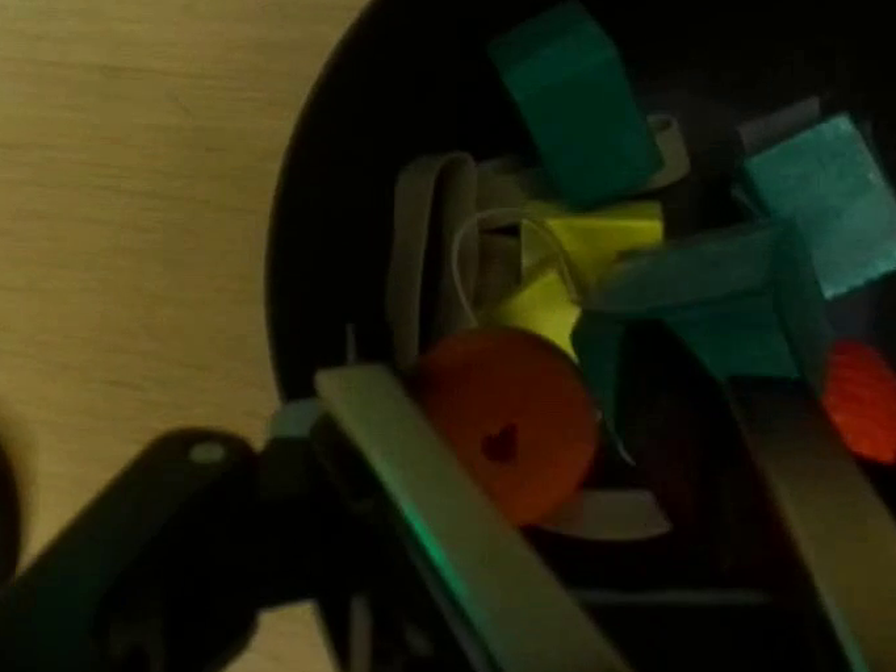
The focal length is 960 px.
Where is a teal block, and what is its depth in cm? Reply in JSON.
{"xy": [556, 57], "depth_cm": 21.0}
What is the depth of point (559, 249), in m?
0.22
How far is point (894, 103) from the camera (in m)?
0.22
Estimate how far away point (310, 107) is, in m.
0.19
